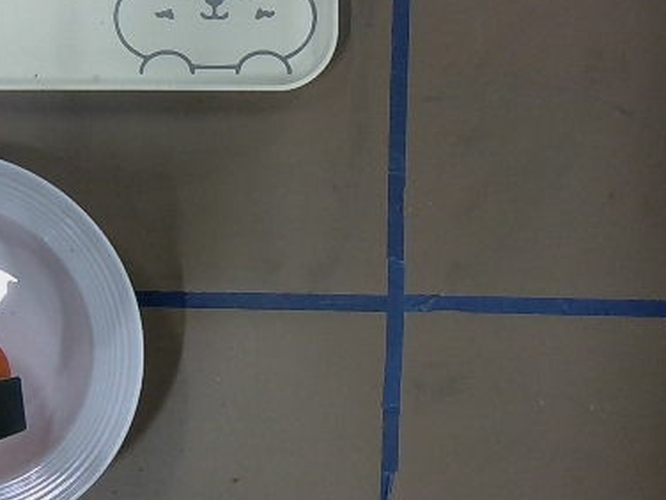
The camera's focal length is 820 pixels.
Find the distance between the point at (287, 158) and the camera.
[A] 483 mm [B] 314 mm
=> A
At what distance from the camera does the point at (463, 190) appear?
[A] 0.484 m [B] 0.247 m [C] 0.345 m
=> A
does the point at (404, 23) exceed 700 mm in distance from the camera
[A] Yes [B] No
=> B
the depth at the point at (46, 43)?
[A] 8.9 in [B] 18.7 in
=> B
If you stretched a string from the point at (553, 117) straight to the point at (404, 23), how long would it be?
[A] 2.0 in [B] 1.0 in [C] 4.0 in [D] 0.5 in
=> C
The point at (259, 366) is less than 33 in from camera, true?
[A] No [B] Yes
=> B
